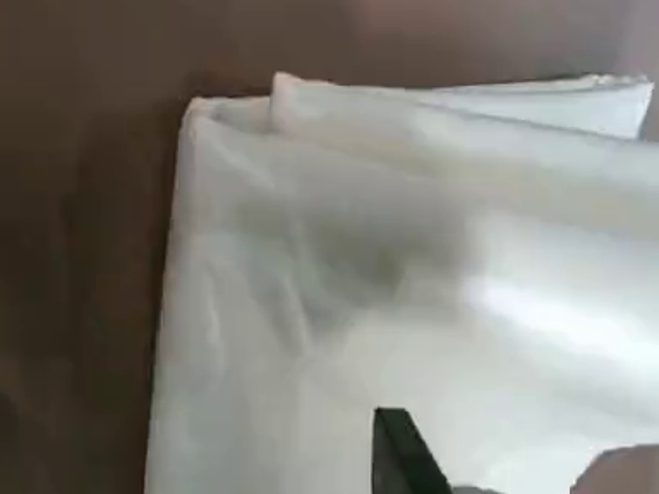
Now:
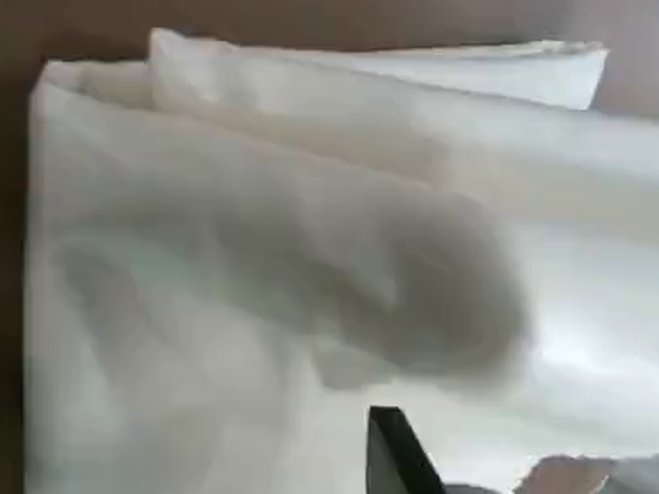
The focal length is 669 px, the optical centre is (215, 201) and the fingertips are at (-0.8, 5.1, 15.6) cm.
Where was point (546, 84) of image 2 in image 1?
[597, 114]
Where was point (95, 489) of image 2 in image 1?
[209, 447]
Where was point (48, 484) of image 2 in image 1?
[170, 443]
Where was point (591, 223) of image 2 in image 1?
[633, 231]
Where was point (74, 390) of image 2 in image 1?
[198, 366]
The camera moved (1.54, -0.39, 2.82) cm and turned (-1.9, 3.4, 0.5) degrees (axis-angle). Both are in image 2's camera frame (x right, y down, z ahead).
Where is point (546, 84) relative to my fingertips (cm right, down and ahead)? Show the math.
Match in image 1: (597, 114)
Lens distortion: small
With the camera's turn undone = (597, 114) rotated by (1.9, -3.4, -0.5) degrees = (547, 91)
Shift in y = 91 - 84 = 7 px, too small to triangulate
Depth by eye ≈ 19.9 cm
Right of the camera = (x - centre x) * depth / focal length = (546 - 215) * 19.9 / 669 = 9.8 cm
Down from the camera = (y - centre y) * depth / focal length = (84 - 201) * 19.9 / 669 = -3.5 cm
Offset = (right, down, depth) - fingertips = (9.8, -3.5, 19.9) - (-0.8, 5.1, 15.6) = (10.6, -8.6, 4.3) cm
Between the fingers? no
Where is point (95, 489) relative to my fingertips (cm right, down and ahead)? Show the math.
Match in image 1: (209, 447)
Lens distortion: small
With the camera's turn undone = (209, 447) rotated by (1.9, -3.4, -0.5) degrees = (172, 423)
Shift in x = 172 - 95 = 77 px
Pixels from centre = 172 - 215 = -43 px
Depth = (focal length * move right - pixels from centre * move ahead) / shift = (669 * 1.54 - (-43) * 2.82) / 77 = (1030.26 - (-121.26)) / 77 = 1151.52 / 77 = 15.0 cm
Right of the camera = (x - centre x) * depth / focal length = (95 - 215) * 15.0 / 669 = -2.7 cm
Down from the camera = (y - centre y) * depth / focal length = (489 - 201) * 15.0 / 669 = 6.5 cm
Offset = (right, down, depth) - fingertips = (-2.7, 6.5, 15.0) - (-0.8, 5.1, 15.6) = (-1.9, 1.4, -0.6) cm
Between the fingers? maybe
